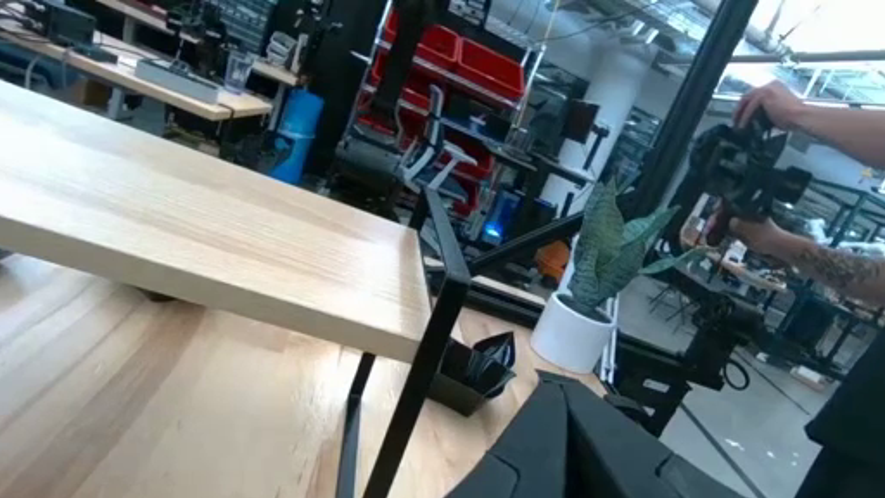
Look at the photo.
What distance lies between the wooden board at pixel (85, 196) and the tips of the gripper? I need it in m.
0.236 m

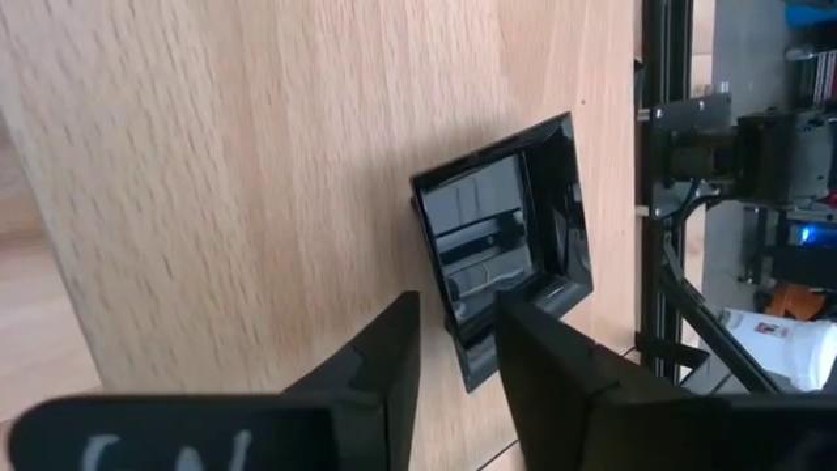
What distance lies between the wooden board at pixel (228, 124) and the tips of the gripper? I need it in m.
0.070 m

